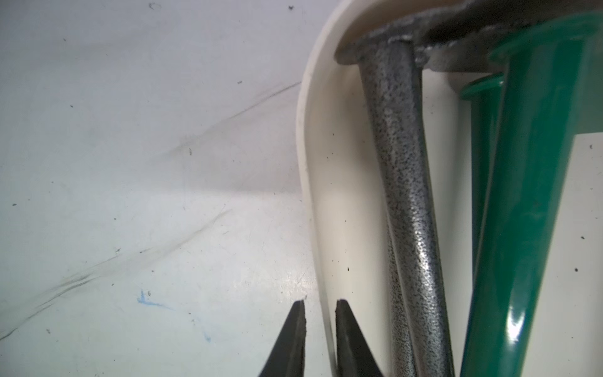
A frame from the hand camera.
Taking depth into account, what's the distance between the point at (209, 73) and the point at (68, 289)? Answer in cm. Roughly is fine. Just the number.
16
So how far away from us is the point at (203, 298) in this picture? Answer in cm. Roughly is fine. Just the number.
15
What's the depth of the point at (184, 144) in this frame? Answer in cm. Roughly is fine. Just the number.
13
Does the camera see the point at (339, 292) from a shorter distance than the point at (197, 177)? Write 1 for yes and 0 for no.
0
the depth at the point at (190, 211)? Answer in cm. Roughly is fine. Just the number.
14
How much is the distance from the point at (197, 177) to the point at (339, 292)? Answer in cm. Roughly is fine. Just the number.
13
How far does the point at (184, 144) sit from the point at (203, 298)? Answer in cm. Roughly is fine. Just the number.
10
